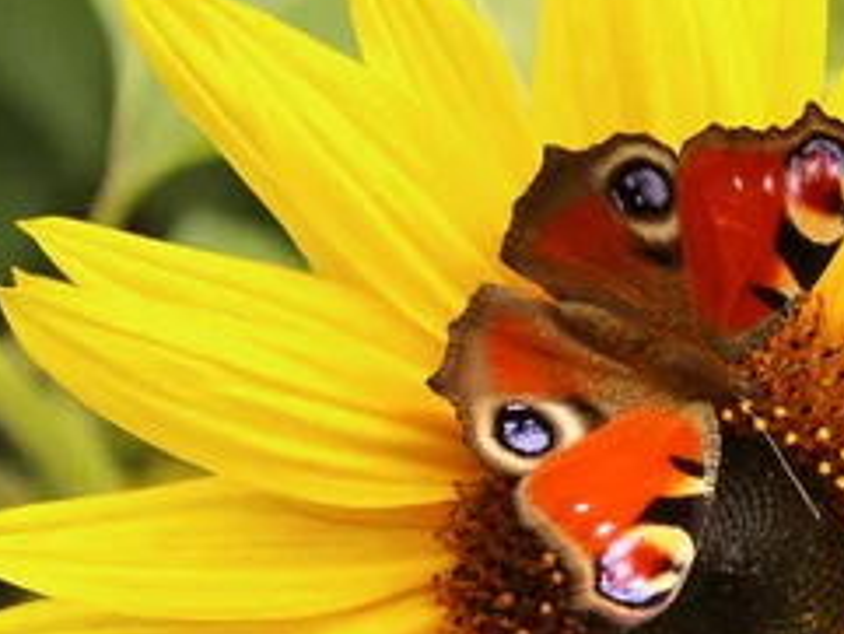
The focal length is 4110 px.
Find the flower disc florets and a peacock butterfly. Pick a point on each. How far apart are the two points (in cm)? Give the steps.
Flower disc florets: at (758, 607), depth ≈ 45.8 cm
Peacock butterfly: at (642, 334), depth ≈ 41.8 cm
Difference in the image plane ≈ 3.1 cm
Depth difference = 45.8 - 41.8 = 4.0 cm
Total distance = √(difference in the image plane² + depth difference²) = √(3.1² + 4.0²) = 5.1 cm
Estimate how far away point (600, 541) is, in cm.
38.9
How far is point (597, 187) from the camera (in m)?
0.409
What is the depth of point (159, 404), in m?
0.415
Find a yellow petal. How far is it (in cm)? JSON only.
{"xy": [197, 555], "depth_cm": 42.4}
